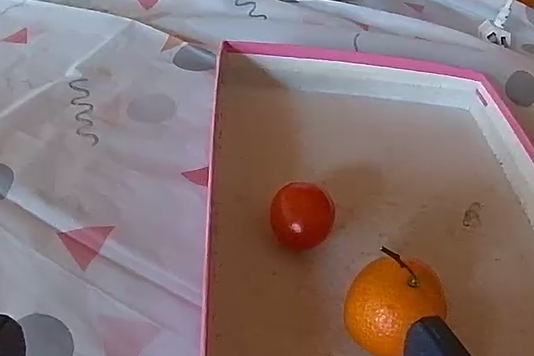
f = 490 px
[request] Poking the orange at (392, 293) so it drifts away from the red tomato at (303, 211): left or right side, as the camera sees it?
a) right b) left
[reply] b) left
[request] The arm sets a ruler down so it separates the orange at (392, 293) from the red tomato at (303, 211). Which side of the ruler is the orange at (392, 293) on in the image, left or right?
a) right b) left
[reply] a) right
